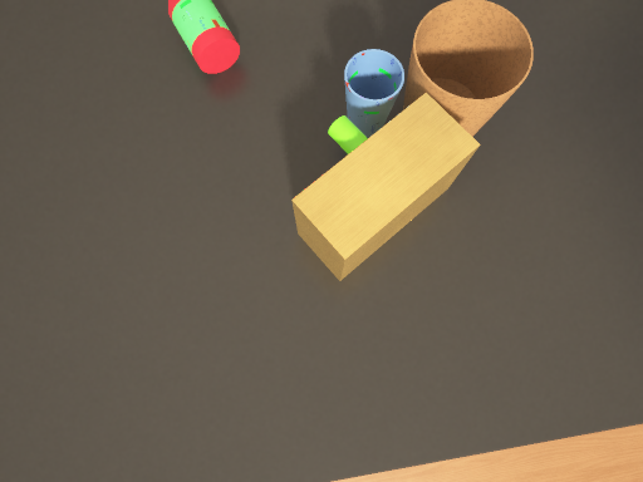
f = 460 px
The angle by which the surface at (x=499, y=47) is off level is 85 degrees.
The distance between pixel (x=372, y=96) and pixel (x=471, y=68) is 10 centimetres.
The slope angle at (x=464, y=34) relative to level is 85 degrees.
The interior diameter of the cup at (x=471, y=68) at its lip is 9 centimetres.
